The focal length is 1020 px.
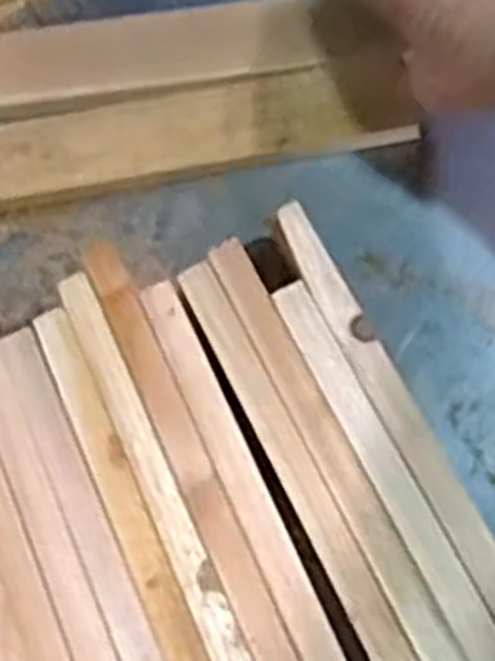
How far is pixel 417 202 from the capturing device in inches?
22.75

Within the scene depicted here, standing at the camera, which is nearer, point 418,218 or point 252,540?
point 252,540

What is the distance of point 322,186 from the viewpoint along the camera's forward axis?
0.576m

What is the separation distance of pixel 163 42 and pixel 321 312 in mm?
209

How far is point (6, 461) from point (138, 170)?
0.175 metres

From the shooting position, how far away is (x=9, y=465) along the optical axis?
0.515 m

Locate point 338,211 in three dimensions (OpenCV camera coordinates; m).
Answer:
(0.051, -0.067, 0.571)

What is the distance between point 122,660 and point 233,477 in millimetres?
95

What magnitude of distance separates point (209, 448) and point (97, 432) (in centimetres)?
5.6

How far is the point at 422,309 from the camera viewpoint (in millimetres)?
564

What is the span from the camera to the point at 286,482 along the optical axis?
1.622ft

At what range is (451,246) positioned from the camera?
0.571 metres

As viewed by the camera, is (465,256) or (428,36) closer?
(428,36)

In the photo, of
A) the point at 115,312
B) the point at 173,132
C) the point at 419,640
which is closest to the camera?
the point at 419,640

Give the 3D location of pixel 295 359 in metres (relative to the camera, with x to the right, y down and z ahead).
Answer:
(0.024, 0.014, 0.511)

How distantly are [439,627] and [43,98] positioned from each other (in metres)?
0.366

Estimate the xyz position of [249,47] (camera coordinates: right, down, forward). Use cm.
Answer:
(0.1, -17.2, 61.1)

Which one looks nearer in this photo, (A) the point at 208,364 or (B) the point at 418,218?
(A) the point at 208,364

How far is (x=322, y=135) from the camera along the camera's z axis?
585 mm

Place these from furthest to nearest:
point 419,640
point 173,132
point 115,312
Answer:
point 173,132
point 115,312
point 419,640

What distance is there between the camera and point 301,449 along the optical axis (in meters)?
0.498

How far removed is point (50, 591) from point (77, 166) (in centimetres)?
23.3

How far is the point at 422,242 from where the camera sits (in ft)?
1.878
